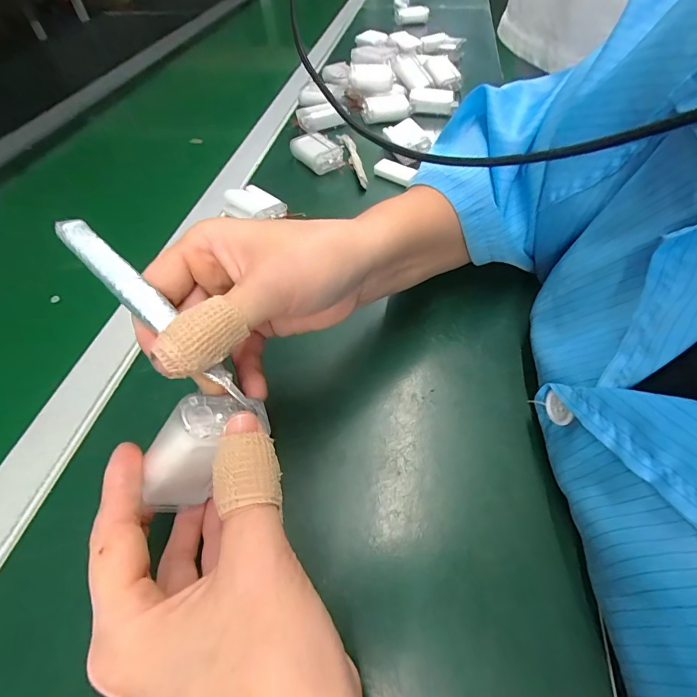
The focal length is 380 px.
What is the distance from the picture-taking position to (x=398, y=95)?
1.739ft

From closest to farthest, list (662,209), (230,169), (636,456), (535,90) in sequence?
(636,456), (662,209), (535,90), (230,169)

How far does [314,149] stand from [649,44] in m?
0.312

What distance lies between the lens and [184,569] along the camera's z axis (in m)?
0.175

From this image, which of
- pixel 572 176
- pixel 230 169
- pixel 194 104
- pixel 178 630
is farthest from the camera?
pixel 194 104

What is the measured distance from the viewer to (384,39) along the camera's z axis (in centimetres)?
69.1

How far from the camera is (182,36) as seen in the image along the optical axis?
0.805 meters

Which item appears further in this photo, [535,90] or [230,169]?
[230,169]

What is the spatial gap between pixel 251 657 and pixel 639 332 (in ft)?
0.662

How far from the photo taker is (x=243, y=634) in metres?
0.112

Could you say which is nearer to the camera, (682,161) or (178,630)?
(178,630)

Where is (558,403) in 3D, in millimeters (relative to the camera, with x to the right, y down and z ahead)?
(114, 30, 208)

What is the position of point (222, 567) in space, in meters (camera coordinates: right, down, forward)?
(-0.041, 0.070, 0.123)

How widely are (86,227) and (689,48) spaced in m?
0.282

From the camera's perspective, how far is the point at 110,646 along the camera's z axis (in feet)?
0.380

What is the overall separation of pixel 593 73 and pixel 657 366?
0.171 meters

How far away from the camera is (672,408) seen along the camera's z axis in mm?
150

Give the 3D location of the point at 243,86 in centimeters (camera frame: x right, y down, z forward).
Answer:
(-20.7, -51.9, 74.5)

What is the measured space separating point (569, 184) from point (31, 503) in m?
0.370

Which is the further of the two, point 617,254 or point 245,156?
point 245,156

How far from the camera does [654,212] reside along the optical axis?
183 mm

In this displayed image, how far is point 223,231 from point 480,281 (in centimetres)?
21.6

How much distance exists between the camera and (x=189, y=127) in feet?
2.752
